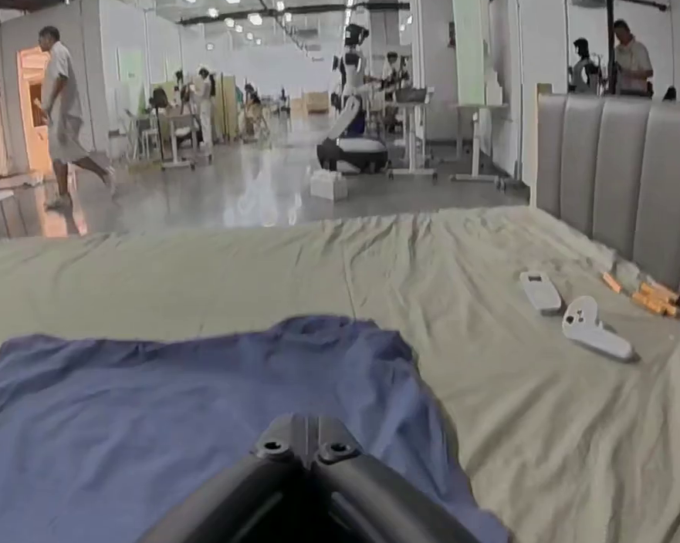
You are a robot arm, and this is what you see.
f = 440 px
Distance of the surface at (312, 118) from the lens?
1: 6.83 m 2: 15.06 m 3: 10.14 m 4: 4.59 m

1

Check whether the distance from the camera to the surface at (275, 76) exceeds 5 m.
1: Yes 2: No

1

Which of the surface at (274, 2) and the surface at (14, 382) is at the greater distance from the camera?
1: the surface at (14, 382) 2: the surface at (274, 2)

2

